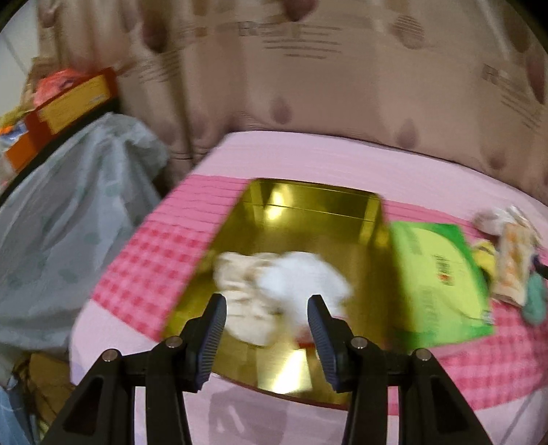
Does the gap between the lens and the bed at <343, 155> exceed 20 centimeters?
Yes.
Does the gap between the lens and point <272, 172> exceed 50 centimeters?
No.
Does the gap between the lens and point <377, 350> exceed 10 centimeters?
No.
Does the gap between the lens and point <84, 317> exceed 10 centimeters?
Yes.
